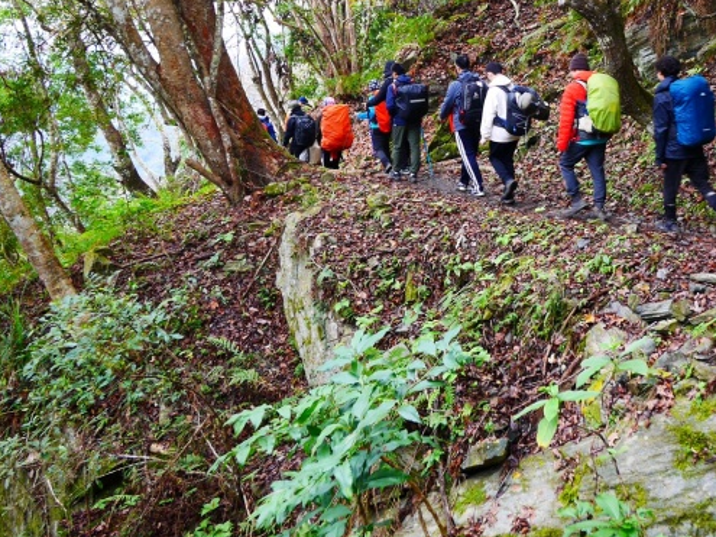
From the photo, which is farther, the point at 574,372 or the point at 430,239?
the point at 430,239

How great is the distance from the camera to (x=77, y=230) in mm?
16557

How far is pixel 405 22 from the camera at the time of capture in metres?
19.4

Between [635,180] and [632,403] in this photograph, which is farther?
[635,180]

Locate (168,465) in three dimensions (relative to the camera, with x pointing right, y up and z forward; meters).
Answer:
(-1.95, -2.06, 8.03)

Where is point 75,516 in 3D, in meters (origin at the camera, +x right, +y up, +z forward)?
(-3.02, -2.67, 8.56)

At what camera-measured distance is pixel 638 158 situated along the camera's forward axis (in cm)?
950

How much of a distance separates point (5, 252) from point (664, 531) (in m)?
13.0

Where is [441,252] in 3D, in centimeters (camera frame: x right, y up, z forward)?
(106, 22, 784)

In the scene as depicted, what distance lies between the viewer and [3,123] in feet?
48.6

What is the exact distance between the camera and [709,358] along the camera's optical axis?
438 cm

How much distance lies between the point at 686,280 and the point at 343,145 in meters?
8.83

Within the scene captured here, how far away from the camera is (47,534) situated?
879 centimetres

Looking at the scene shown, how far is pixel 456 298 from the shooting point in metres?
6.81

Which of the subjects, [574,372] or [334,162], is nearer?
[574,372]

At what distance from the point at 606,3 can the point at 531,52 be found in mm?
5710

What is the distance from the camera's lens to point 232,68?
11.8m

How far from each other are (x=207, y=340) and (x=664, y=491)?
637cm

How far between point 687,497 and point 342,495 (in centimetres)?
264

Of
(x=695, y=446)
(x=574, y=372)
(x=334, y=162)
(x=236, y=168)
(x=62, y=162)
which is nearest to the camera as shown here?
(x=695, y=446)

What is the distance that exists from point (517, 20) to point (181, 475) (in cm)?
1364

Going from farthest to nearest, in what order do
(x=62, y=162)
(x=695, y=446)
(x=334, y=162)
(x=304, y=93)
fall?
(x=304, y=93), (x=62, y=162), (x=334, y=162), (x=695, y=446)

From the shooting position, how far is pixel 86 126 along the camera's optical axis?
748 inches
